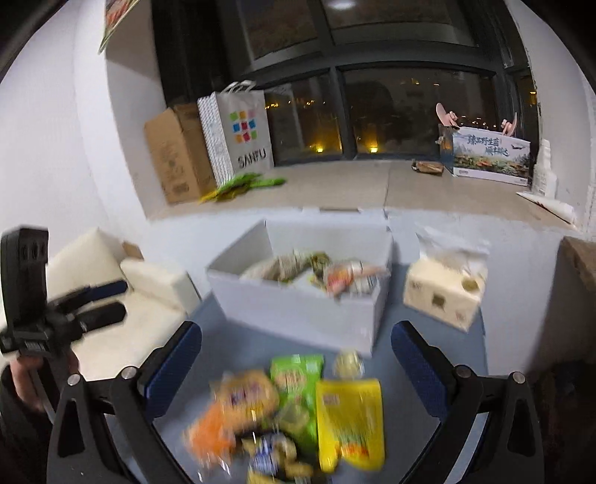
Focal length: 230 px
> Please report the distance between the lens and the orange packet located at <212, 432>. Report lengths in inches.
8.1 inches.
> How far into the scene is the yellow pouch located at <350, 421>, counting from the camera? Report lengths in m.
0.209 meters.
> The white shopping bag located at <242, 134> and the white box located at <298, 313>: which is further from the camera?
The white shopping bag.
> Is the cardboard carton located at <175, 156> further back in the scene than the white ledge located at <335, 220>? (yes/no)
Yes.
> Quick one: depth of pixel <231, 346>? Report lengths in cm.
36.6 centimeters.
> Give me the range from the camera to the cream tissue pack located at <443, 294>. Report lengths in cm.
28.6 centimeters.
